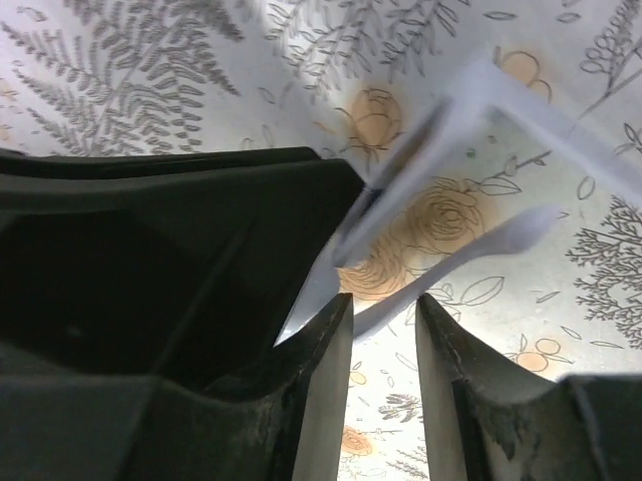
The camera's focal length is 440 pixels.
Is the cloth near (95, 77) on the left or right of the gripper as seen in the photo? Tell me briefly. My answer: left.
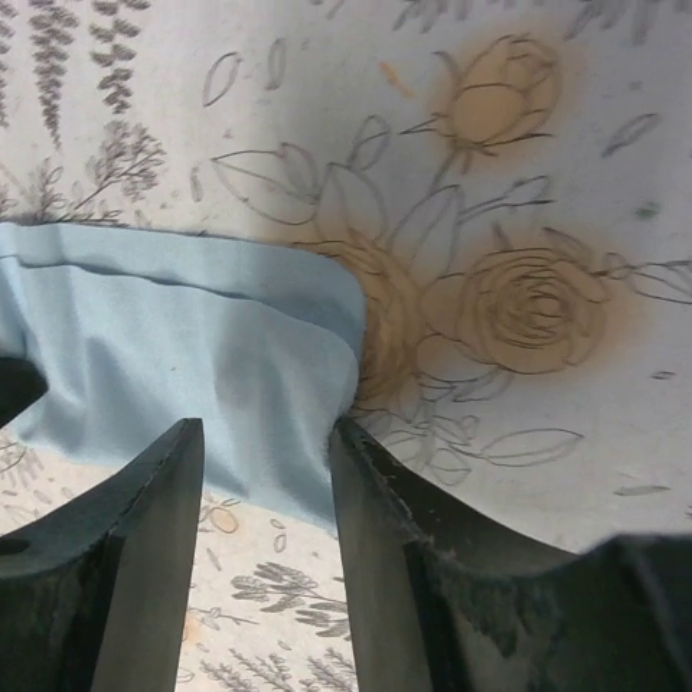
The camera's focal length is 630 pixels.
Is the light blue cloth near (172, 327) on the left or right of the gripper as seen in the photo? Tell me briefly. My answer: left.
